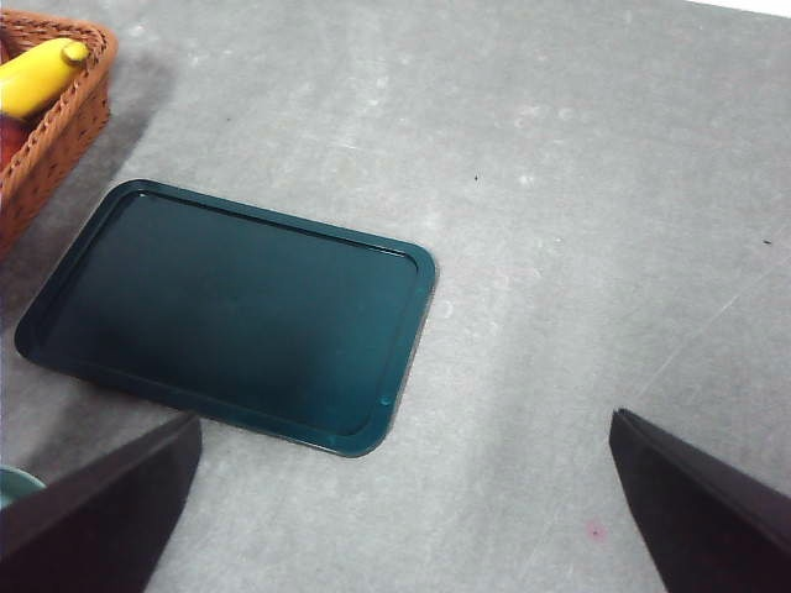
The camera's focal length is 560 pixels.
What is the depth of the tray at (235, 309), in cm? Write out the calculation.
Physical size ~ 27.3 cm
Edge pixels: (61, 260), (412, 360)
Apparent size = sqrt((412 - 61)**2 + (360 - 260)**2) = 365 px
Depth = focal length * physical size / apparent size = 560 * 27.3 / 365 = 41.9 cm
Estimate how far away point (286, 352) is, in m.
0.382
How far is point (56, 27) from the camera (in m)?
0.463
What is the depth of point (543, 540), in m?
0.327
